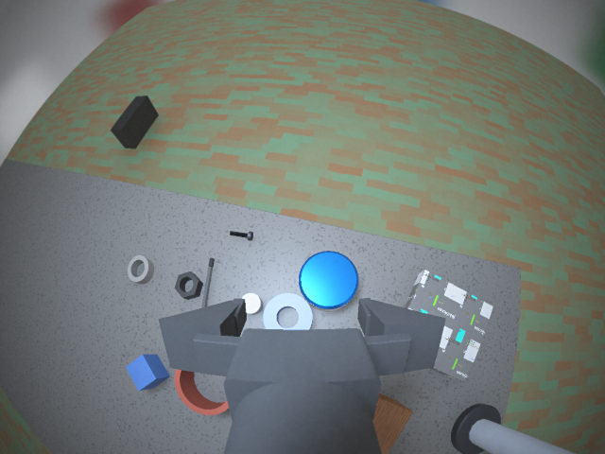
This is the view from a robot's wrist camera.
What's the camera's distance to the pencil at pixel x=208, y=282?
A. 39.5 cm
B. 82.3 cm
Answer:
A
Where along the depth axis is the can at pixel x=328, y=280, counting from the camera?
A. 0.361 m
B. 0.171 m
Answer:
A
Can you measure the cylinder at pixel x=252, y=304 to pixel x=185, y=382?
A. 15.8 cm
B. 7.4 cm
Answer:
A
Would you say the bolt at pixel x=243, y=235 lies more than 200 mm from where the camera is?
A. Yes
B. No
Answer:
A
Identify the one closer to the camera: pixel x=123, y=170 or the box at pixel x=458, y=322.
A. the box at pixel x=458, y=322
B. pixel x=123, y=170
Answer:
A
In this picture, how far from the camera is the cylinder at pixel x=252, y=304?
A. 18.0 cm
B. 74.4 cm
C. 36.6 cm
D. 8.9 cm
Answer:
C
